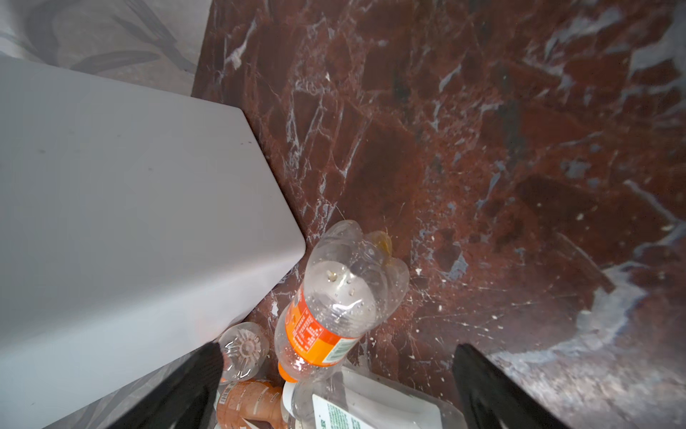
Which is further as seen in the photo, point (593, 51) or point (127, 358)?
point (127, 358)

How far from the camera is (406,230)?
0.166 meters

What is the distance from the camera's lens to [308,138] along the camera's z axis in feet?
0.734

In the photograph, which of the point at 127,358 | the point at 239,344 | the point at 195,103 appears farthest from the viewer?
the point at 239,344

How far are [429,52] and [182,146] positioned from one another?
20.8cm

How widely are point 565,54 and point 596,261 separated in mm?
85

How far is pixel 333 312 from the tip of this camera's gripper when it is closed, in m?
0.044

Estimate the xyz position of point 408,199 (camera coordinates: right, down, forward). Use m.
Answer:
(0.050, -0.011, 0.162)

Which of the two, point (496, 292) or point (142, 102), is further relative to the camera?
point (142, 102)

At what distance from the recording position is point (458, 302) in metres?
0.147

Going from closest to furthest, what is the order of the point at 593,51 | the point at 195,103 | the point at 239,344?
the point at 593,51, the point at 195,103, the point at 239,344

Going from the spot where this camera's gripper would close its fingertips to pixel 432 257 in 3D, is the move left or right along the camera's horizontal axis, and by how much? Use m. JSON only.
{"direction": "right", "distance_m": 0.064}

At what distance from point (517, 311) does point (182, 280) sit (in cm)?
20.1

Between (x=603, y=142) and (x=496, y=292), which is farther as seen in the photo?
(x=496, y=292)

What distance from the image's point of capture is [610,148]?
98 millimetres

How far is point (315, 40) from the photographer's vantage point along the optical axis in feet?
0.663

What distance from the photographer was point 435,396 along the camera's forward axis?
0.544 feet

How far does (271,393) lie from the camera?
280 millimetres

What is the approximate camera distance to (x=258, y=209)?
0.227 m

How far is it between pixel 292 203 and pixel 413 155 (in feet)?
0.451

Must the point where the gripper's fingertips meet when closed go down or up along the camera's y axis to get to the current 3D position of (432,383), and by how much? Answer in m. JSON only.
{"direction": "down", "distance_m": 0.057}

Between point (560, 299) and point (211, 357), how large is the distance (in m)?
0.154

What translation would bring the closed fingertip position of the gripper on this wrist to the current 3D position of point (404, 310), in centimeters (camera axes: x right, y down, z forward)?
(5.2, 1.3, 8.0)

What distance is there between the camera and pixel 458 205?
5.55 inches

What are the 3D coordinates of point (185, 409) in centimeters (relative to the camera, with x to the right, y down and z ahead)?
(-4.5, 5.4, 7.2)

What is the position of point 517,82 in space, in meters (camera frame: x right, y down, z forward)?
(0.088, -0.060, 0.115)

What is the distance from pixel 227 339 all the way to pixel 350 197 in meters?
0.239
